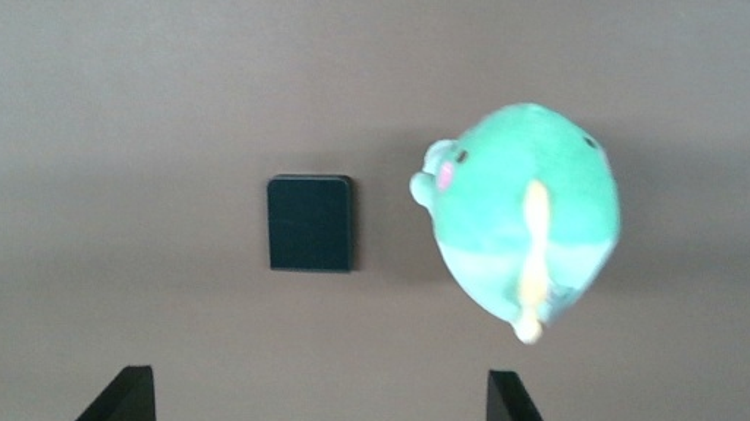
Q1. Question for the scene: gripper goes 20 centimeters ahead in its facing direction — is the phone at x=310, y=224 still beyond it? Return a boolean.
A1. true

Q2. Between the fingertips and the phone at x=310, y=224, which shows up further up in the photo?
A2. the phone at x=310, y=224

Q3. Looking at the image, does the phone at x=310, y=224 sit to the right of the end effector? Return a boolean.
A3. false

